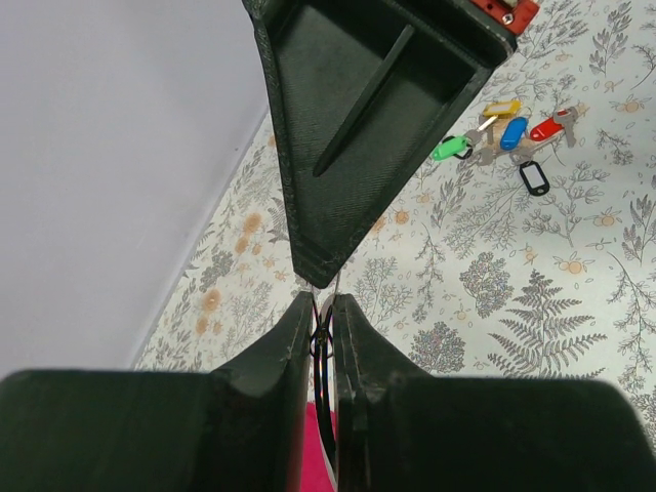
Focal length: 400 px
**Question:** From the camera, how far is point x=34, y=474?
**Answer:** around 2.9 centimeters

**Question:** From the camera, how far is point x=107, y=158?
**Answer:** around 62.4 centimeters

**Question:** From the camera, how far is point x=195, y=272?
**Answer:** around 71.4 centimeters

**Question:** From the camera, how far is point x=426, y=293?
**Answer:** around 46.8 centimeters

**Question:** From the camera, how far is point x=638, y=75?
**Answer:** around 43.9 centimeters

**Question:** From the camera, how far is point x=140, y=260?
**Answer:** around 70.5 centimeters

